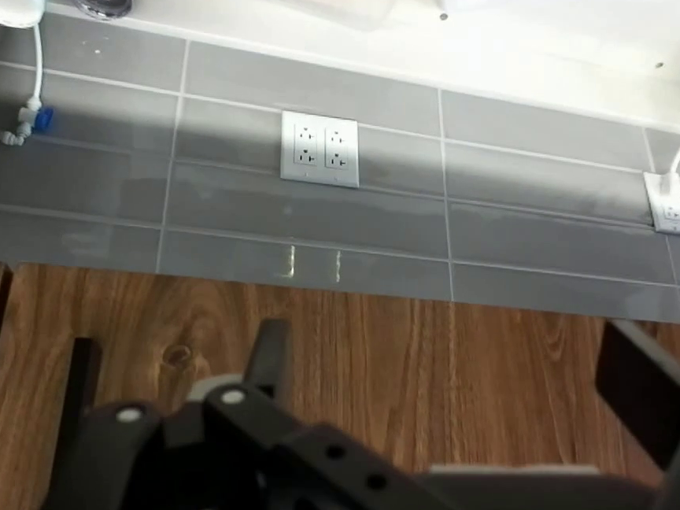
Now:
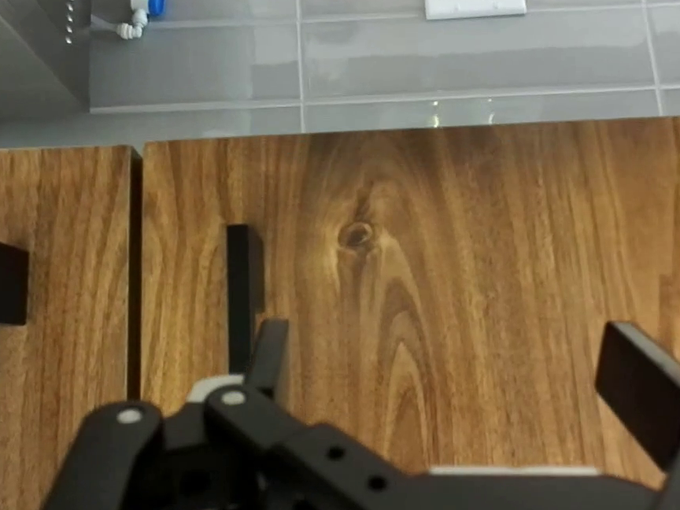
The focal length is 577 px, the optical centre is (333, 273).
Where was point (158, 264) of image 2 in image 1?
[9, 360]
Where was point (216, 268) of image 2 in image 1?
[58, 368]
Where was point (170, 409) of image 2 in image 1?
out of view
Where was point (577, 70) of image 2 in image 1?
[389, 237]
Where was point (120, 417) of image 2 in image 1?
on the gripper
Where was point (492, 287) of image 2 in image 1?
hidden
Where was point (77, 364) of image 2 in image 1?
out of view
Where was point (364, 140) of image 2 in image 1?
[195, 283]
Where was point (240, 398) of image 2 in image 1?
on the gripper
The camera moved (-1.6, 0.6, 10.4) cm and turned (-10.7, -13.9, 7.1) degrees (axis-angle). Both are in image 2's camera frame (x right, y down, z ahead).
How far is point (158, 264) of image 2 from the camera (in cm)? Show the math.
Same point in image 1: (9, 360)
Lens distortion: small
With the camera's turn undone = (9, 360) rotated by (10.7, 13.9, -7.1) degrees = (182, 275)
Disparity in x = 182 - 158 = 24 px
Pixels from centre = 182 - 333 = -151 px
Depth = (focal length * move right - pixels from centre * move ahead) / disparity = (577 * (-1.6) - (-151) * 10.4) / 24 = (-923.2 - (-1570.4)) / 24 = 647.2 / 24 = 27.0 cm
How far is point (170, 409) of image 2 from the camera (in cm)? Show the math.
Same point in image 1: out of view, so can't triangulate
Estimated depth: about 26.1 cm
